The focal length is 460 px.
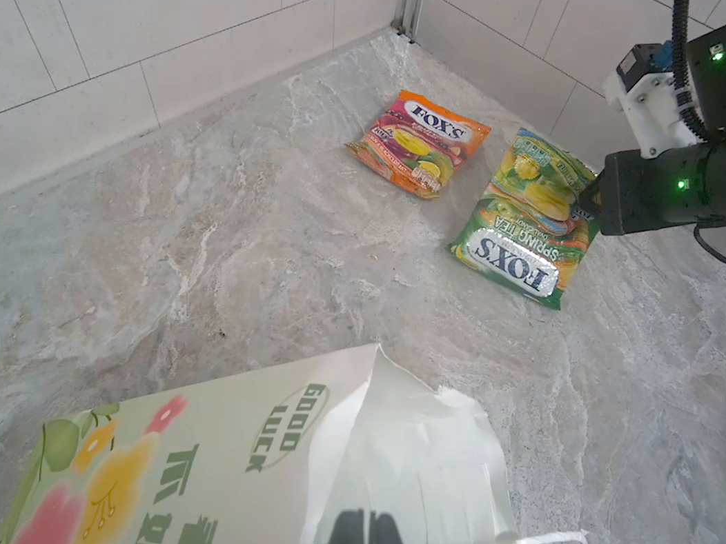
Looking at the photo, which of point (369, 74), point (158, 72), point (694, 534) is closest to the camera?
point (694, 534)

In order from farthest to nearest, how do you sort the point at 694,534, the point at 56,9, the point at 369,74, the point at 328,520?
the point at 369,74 > the point at 56,9 > the point at 694,534 > the point at 328,520

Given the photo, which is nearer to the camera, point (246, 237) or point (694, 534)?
point (694, 534)

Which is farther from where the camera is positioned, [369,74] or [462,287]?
[369,74]

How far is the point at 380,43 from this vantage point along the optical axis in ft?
2.472

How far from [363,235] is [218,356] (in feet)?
0.660

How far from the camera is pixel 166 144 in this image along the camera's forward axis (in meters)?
0.577

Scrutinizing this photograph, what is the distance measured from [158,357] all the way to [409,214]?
30.8 centimetres

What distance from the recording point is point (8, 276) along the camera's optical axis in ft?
1.488

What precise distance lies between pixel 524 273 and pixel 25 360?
0.482 metres

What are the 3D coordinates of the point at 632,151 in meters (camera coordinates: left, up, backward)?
(-0.228, 0.095, -0.392)

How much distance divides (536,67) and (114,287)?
64.3 cm

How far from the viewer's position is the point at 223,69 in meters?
0.638

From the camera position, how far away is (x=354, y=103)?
66.0 cm

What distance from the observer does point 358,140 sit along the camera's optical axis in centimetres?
58.0

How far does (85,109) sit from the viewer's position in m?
0.539

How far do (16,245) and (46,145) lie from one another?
0.127 meters

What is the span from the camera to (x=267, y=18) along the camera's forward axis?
638mm

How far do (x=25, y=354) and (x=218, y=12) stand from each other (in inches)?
17.00

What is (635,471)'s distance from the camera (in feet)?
1.359

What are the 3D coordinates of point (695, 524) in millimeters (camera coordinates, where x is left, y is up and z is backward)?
(-282, -200, -396)

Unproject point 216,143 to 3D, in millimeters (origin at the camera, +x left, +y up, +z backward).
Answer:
(189, 153, -586)

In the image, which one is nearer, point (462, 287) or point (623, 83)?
point (623, 83)
